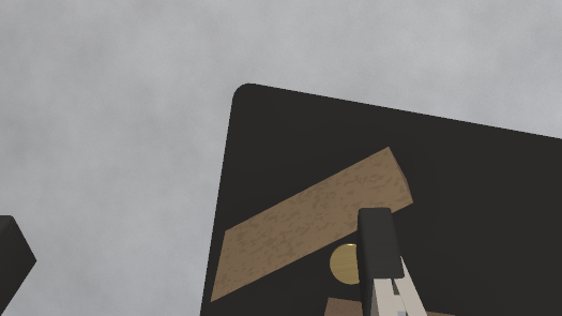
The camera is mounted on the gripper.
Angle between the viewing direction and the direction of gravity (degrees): 16
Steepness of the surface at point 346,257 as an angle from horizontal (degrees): 0
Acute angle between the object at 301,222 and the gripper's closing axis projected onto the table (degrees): 28
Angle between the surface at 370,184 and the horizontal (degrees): 67
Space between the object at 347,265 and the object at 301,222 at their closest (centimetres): 1.8
